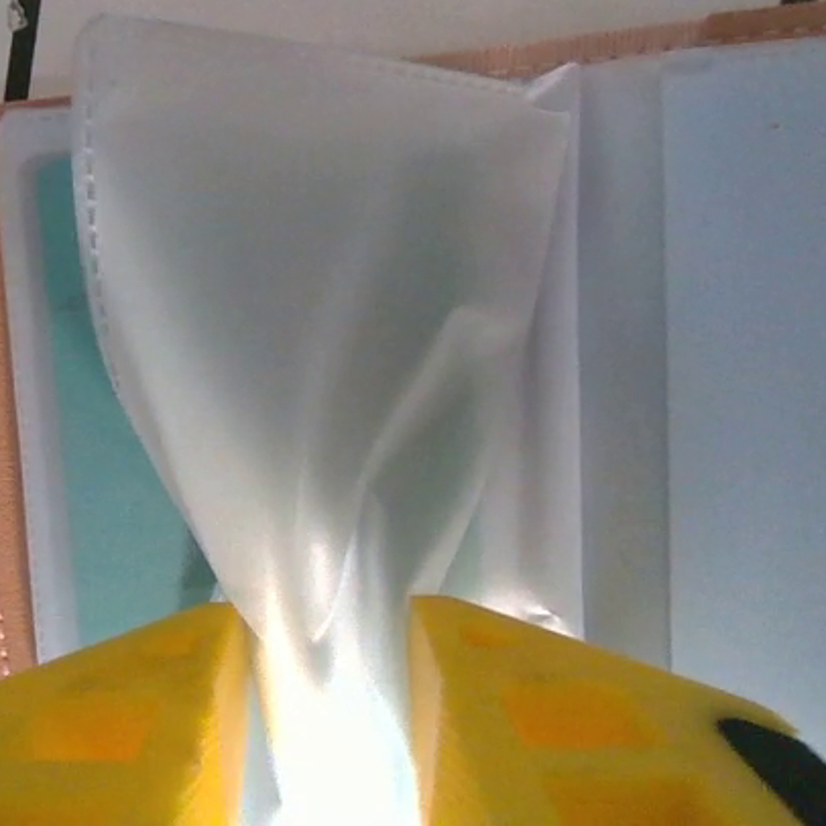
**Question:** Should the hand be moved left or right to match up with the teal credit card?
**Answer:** left

